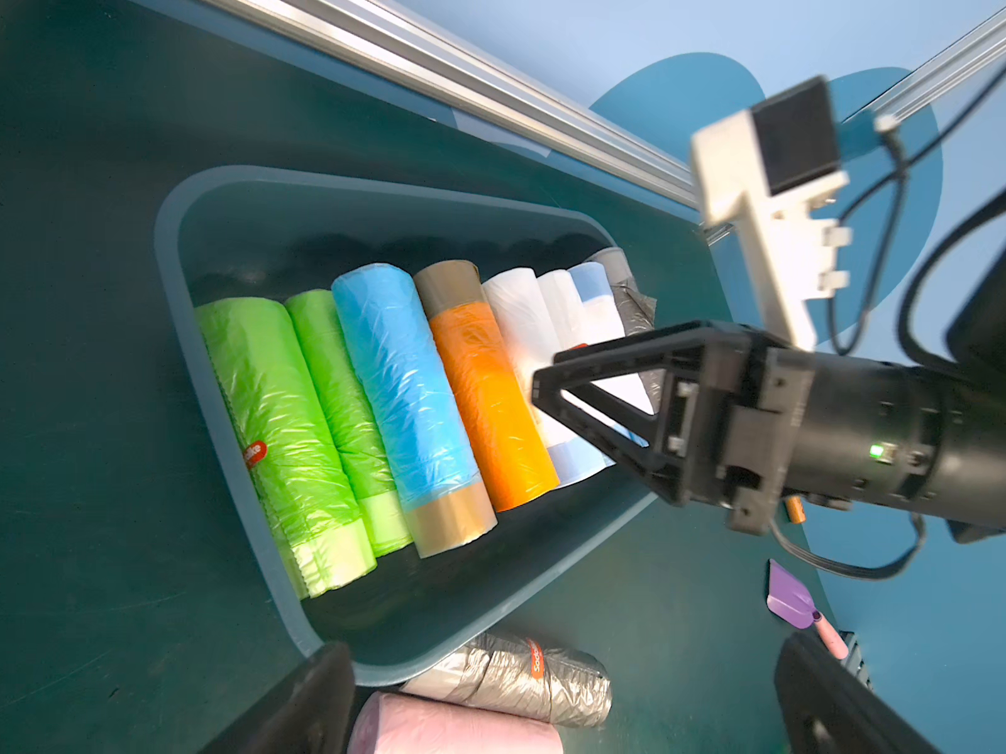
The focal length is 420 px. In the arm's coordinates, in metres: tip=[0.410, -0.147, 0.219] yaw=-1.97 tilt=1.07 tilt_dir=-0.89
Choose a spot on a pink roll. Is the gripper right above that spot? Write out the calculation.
Pink roll: pixel (403, 724)
Where the gripper would land: (331, 625)
Offset right in the image ≈ 0.037 m
Offset up in the image ≈ -0.043 m
Image right, in the arm's axes = (cos(yaw), sin(yaw)) = (cos(-1.97), sin(-1.97)) = (-0.389, -0.921)
Image up, in the arm's axes = (-sin(yaw), cos(yaw)) = (0.921, -0.389)
Move = offset right × image right + offset up × image up = 0.037 × (-0.389, -0.921) + (-0.043) × (0.921, -0.389) = (-0.054, -0.017) m
Target = tip + move = (0.410, -0.147) + (-0.054, -0.017) = (0.356, -0.164) m
Length of the move = √((-0.054)² + (-0.017)²) = 0.057 m
Lined up (within 0.02 m)? 0.057 ≥ 0.02, so no
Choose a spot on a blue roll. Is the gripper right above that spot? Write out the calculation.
Blue roll: pixel (386, 331)
Where the gripper would land: (331, 625)
Offset right in the image ≈ -0.019 m (measured parallel to the ground, though from here the point appears right of the landing spot)
Offset up in the image ≈ 0.129 m
Image right, in the arm's axes = (cos(yaw), sin(yaw)) = (cos(-1.97), sin(-1.97)) = (-0.389, -0.921)
Image up, in the arm's axes = (-sin(yaw), cos(yaw)) = (0.921, -0.389)
Move = offset right × image right + offset up × image up = -0.019 × (-0.389, -0.921) + 0.129 × (0.921, -0.389) = (0.126, -0.033) m
Target = tip + move = (0.410, -0.147) + (0.126, -0.033) = (0.536, -0.180) m
Length of the move = √(0.126² + (-0.033)²) = 0.130 m
Lined up (within 0.02 m)? 0.130 ≥ 0.02, so no
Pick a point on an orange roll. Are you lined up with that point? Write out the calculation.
Orange roll: pixel (503, 435)
Where the gripper would land: (331, 625)
Offset right in the image ≈ 0.054 m
Offset up in the image ≈ 0.092 m
Image right, in the arm's axes = (cos(yaw), sin(yaw)) = (cos(-1.97), sin(-1.97)) = (-0.389, -0.921)
Image up, in the arm's axes = (-sin(yaw), cos(yaw)) = (0.921, -0.389)
Move = offset right × image right + offset up × image up = 0.054 × (-0.389, -0.921) + 0.092 × (0.921, -0.389) = (0.064, -0.086) m
Target = tip + move = (0.410, -0.147) + (0.064, -0.086) = (0.474, -0.233) m
Length of the move = √(0.064² + (-0.086)²) = 0.107 m
Lined up (within 0.02 m)? 0.107 ≥ 0.02, so no
